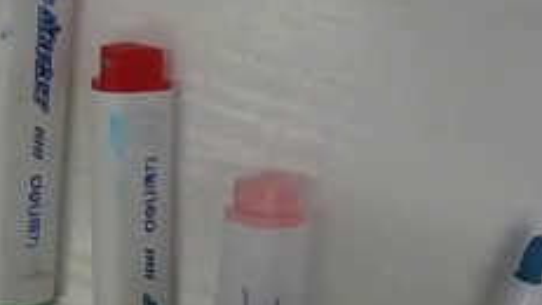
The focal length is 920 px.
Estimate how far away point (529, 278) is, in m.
0.142
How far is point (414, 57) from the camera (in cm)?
14.0
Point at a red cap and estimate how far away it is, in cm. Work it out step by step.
Position in the image: (130, 66)
Endpoints: (99, 68), (165, 68)
Size in pixels = 165 - 99 = 66 px
Actual size ≈ 1.0 cm
Depth = focal length × actual size / size in pixels = 920 × 1.0 / 66 = 13.9 cm
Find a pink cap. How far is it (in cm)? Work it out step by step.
Position in the image: (266, 198)
Endpoints: (233, 199), (301, 199)
Size in pixels = 301 - 233 = 68 px
Actual size ≈ 1.1 cm
Depth = focal length × actual size / size in pixels = 920 × 1.1 / 68 = 14.9 cm
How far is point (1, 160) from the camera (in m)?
0.147
